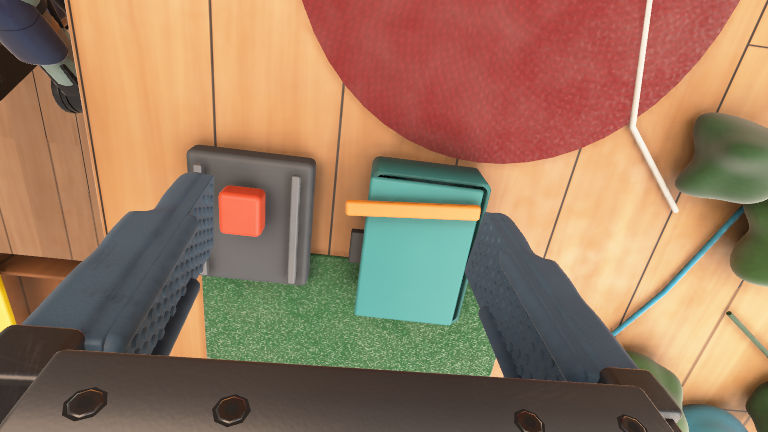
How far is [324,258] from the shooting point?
46.1 centimetres

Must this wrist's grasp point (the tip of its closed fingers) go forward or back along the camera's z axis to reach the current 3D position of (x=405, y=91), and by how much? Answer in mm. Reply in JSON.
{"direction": "forward", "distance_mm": 234}

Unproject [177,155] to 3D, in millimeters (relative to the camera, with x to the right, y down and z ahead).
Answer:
(-205, -60, 416)

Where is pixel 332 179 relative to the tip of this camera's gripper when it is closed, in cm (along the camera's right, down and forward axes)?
(-4.1, -4.2, 27.5)

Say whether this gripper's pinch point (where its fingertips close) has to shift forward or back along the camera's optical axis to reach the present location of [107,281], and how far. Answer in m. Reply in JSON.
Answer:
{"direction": "back", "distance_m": 0.068}

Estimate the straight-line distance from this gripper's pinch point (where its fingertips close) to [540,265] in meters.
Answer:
0.07

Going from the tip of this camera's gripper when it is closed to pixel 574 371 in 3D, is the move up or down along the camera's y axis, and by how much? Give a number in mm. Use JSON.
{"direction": "down", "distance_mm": 30}

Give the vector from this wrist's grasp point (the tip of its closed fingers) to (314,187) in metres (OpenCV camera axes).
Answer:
(-0.058, -0.033, 0.269)

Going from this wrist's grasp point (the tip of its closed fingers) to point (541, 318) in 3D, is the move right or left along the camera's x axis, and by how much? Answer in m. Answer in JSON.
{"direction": "right", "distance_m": 0.052}

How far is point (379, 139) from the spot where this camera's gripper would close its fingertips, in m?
0.27

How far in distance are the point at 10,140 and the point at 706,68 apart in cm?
154.5

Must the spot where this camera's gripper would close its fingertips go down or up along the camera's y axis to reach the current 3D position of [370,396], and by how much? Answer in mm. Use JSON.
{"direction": "down", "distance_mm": 22}

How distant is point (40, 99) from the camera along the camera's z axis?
1.12m

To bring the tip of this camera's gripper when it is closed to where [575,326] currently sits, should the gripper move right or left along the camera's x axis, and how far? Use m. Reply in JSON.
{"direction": "right", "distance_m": 0.059}

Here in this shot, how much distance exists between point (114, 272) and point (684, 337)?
0.63 m

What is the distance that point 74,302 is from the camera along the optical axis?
0.259 feet

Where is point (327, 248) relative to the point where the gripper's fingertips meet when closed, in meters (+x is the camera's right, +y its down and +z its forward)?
(-0.050, 0.032, 0.309)

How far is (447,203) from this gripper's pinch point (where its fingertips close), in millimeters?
234

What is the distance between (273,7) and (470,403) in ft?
1.25

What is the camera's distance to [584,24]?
1.200 ft
